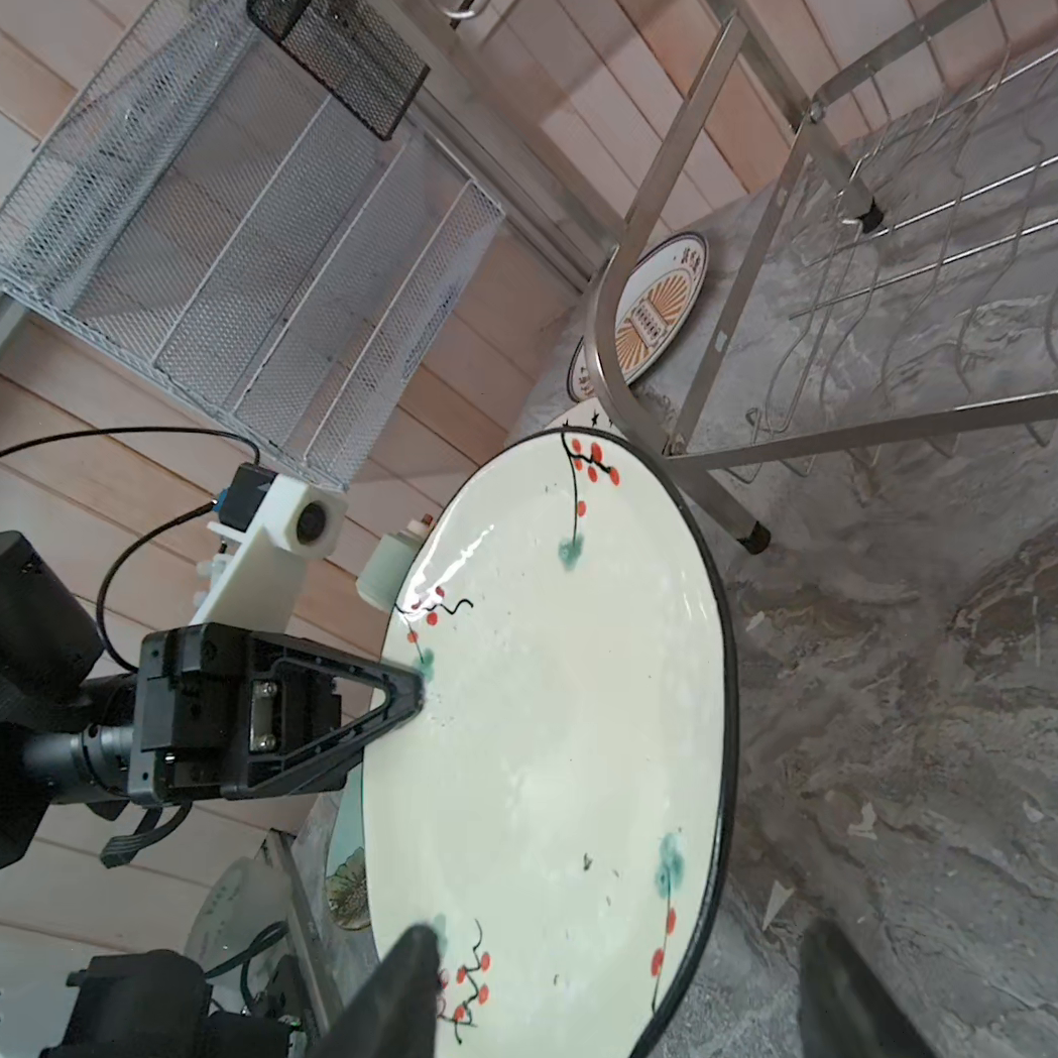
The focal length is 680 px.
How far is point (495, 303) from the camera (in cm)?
83.9
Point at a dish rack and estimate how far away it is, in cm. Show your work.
Position in the image: (255, 247)
Opposite edges: (151, 381), (333, 92)
Apparent size = sqrt((333 - 151)^2 + (381 - 92)^2) = 342 px
Real size: about 28.5 cm
Depth = focal length * real size / apparent size = 680 * 28.5 / 342 = 56.7 cm
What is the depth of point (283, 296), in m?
0.608
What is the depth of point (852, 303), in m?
0.434
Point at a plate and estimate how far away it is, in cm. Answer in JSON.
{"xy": [552, 794], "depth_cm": 21.3}
